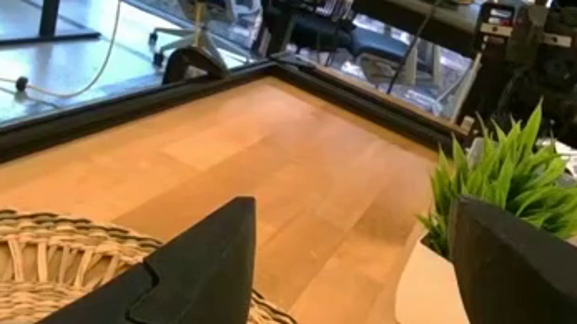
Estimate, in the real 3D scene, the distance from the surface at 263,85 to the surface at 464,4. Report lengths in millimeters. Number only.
643
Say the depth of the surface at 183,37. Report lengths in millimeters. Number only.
3527
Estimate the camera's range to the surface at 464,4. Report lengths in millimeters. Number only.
1188
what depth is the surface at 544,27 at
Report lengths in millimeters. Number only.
554
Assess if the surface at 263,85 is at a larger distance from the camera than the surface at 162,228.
Yep.
